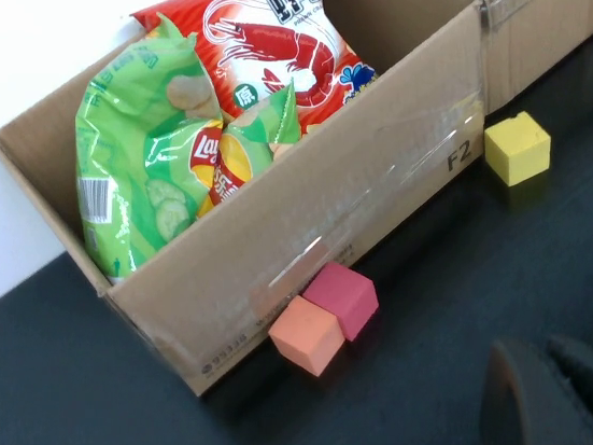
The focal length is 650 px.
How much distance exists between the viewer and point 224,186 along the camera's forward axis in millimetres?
448

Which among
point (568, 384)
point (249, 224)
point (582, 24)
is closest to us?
point (568, 384)

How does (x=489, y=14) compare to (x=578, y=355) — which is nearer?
(x=578, y=355)

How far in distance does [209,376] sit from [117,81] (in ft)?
0.69

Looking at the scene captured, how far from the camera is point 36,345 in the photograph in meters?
0.54

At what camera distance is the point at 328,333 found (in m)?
0.45

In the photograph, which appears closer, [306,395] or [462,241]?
[306,395]

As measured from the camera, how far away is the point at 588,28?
58.8cm

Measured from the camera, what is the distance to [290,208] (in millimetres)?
414

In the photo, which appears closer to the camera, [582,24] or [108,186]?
[108,186]

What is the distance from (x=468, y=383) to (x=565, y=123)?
0.837ft

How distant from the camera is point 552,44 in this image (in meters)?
0.57

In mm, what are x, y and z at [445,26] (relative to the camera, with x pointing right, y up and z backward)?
(97, 129, -431)

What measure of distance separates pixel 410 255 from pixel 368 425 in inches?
5.58

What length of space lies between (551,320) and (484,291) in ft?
0.16

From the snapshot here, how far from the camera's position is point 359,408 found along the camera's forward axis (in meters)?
0.44

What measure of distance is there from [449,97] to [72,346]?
0.35 metres

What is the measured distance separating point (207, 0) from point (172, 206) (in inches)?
6.89

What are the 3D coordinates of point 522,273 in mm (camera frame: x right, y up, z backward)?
(166, -37, -486)

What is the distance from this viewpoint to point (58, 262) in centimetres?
59.5

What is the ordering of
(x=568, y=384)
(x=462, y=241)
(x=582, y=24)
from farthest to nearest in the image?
(x=582, y=24)
(x=462, y=241)
(x=568, y=384)

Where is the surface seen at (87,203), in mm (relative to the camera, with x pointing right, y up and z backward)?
(-130, 12, -404)

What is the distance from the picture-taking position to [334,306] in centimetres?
45.2
